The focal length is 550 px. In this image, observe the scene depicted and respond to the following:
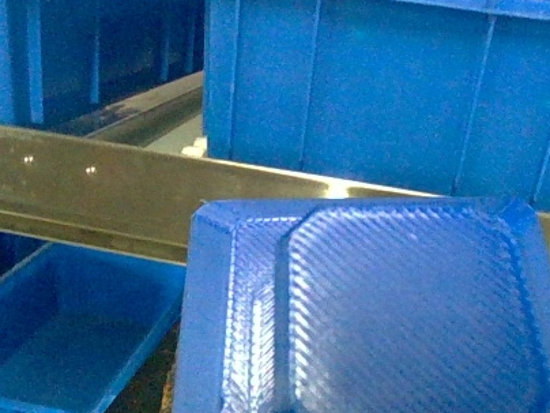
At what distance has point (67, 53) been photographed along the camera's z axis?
523 millimetres

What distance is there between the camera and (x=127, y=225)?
478 mm

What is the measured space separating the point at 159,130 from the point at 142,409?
0.563 m

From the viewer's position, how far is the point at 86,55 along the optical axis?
1.827ft

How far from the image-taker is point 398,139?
1.507 ft

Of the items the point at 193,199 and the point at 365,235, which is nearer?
the point at 365,235

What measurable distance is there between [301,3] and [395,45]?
8.2 centimetres

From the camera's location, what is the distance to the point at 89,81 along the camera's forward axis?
572 millimetres

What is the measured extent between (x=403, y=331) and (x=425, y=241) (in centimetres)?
1.1

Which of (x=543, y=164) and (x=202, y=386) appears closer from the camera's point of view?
(x=202, y=386)

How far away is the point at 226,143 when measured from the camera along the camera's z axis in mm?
491

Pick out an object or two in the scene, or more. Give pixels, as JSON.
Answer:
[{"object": "empty blue bin", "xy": [21, 345]}]

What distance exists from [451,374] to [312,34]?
0.411m

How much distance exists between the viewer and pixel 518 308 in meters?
0.063

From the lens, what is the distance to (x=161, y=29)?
2.410ft

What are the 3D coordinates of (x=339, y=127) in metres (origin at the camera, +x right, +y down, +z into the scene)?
(0.055, -0.068, 0.466)

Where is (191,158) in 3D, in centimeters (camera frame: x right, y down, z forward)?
(-6.7, -3.8, 44.4)
